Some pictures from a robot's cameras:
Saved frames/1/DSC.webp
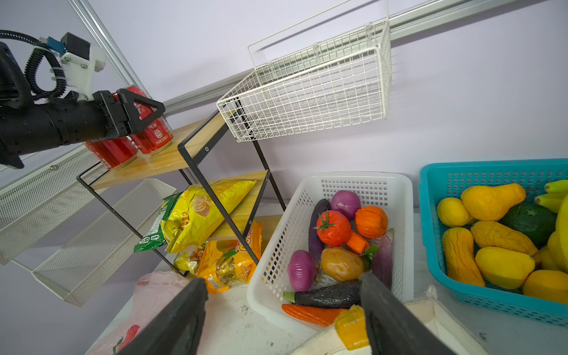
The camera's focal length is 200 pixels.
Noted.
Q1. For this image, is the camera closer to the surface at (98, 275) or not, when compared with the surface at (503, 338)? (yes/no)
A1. no

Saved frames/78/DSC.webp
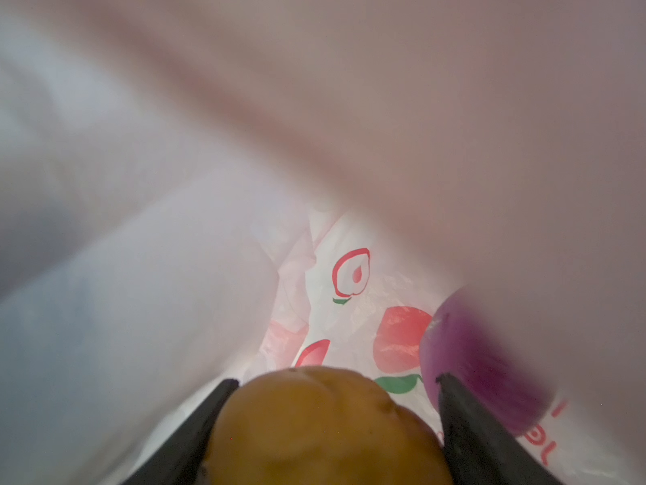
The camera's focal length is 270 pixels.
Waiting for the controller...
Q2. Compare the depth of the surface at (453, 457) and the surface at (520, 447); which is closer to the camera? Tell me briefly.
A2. the surface at (520, 447)

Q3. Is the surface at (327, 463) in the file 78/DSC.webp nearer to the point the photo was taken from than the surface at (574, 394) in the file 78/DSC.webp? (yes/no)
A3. yes

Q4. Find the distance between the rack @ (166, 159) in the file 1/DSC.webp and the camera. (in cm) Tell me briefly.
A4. 34.2 cm.

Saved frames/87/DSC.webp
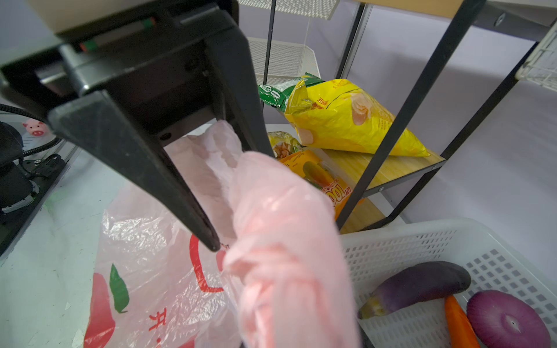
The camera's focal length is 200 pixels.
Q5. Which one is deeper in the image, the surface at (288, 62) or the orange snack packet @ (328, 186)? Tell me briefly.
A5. It's the surface at (288, 62).

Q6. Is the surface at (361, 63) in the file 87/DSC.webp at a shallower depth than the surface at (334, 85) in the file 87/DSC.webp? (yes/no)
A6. no

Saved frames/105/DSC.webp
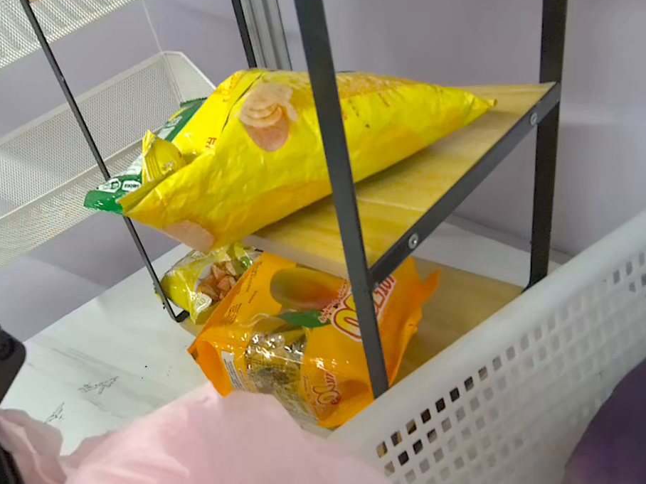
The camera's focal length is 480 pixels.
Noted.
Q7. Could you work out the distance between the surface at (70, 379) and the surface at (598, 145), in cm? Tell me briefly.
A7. approx 54.7 cm

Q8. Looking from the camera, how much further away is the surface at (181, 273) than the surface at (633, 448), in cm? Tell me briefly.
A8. It's 17.8 cm farther away.

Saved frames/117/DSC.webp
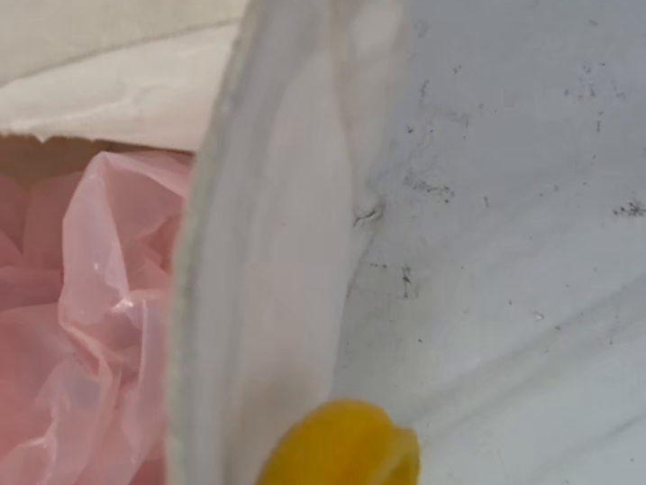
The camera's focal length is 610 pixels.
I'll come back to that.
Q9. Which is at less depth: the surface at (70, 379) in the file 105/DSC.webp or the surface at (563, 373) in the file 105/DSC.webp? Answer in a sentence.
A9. The surface at (563, 373) in the file 105/DSC.webp is closer to the camera.

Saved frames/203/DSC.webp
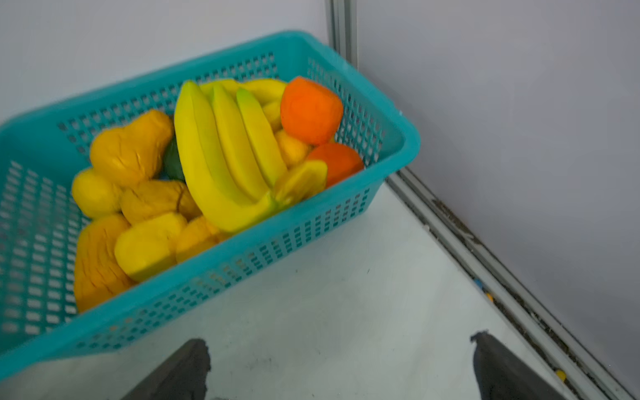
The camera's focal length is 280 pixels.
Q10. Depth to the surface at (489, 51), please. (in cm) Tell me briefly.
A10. The camera is 21.9 cm from the surface at (489, 51).

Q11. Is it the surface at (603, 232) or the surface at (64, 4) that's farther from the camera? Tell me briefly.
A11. The farther one is the surface at (64, 4).

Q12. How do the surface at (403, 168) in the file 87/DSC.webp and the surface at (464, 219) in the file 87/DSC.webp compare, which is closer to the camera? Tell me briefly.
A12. The surface at (403, 168) in the file 87/DSC.webp, it seems.

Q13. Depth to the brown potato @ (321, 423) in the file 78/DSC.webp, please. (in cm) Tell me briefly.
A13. About 7.3 cm from the camera.

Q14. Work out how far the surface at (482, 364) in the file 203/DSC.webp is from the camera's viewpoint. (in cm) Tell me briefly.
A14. Depth: 8.7 cm.

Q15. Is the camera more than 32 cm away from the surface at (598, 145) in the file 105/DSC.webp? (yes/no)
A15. yes

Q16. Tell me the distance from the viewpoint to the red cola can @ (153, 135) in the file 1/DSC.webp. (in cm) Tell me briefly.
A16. The depth is 37.9 cm.

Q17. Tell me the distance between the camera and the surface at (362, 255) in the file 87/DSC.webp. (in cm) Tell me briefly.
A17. It's 28.8 cm away.

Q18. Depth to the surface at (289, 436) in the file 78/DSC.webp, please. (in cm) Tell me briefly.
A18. That's 7.1 cm.

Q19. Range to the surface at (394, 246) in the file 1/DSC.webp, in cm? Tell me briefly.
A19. Its depth is about 41.5 cm.

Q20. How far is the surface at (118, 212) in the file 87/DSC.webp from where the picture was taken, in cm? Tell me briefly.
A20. I'd estimate 15.6 cm.

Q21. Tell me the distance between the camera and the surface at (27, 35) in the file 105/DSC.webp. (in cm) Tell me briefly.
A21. That's 42.0 cm.

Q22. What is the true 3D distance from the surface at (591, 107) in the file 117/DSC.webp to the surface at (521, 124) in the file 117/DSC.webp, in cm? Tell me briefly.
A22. Close to 3.0 cm.

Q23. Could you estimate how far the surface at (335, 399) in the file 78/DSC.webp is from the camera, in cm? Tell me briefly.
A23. Roughly 7.8 cm.

